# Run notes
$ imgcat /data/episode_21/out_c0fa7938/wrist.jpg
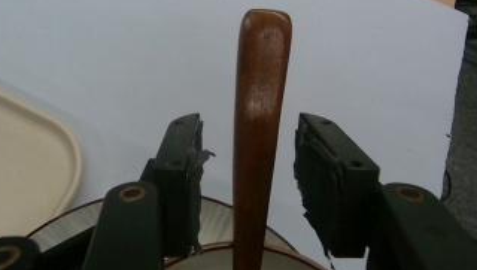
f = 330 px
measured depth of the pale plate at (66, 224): 5.6 inches
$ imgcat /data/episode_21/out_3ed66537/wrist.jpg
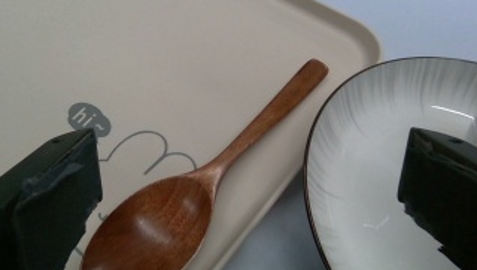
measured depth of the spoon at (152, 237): 5.7 inches
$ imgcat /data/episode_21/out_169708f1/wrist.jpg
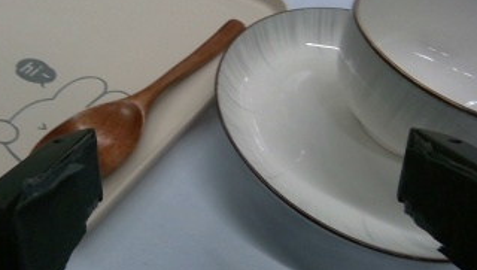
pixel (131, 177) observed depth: 6.7 inches
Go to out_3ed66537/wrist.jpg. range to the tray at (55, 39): 8.8 inches
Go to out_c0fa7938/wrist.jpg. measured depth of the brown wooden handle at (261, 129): 3.2 inches
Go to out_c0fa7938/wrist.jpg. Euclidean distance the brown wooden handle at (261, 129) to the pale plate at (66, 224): 4.3 inches
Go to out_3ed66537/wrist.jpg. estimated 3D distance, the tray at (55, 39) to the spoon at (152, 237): 6.6 inches
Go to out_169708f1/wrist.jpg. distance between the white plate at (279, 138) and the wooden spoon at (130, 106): 3.5 inches
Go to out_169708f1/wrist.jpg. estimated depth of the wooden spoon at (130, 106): 7.3 inches
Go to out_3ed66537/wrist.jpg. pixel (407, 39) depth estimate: 10.0 inches
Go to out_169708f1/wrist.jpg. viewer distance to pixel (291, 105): 8.3 inches
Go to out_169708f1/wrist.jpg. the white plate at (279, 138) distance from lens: 7.6 inches
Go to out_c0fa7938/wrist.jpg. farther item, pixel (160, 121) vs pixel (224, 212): Pixel (160, 121)
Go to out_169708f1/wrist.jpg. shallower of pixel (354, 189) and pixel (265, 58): Pixel (354, 189)
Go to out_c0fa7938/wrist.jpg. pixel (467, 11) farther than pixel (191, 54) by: 36.0 inches
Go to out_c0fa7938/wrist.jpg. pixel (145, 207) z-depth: 2.5 inches
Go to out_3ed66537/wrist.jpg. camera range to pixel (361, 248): 6.2 inches
